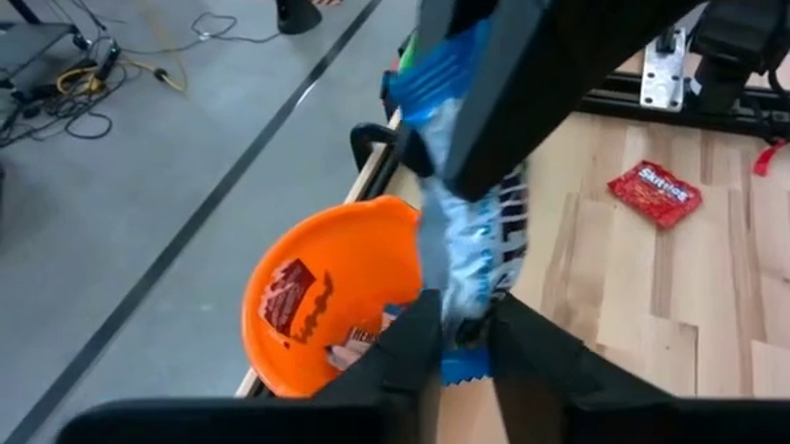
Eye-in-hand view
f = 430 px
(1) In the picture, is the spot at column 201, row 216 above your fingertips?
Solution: Yes
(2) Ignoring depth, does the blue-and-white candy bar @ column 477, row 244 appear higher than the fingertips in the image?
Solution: Yes
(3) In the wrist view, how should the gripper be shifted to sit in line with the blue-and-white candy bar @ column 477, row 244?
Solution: 0 cm to the right and 2 cm up
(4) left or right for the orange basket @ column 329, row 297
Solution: Left
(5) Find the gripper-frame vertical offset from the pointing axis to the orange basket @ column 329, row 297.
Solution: 14 cm down
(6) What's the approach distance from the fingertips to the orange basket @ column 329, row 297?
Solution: 26 cm
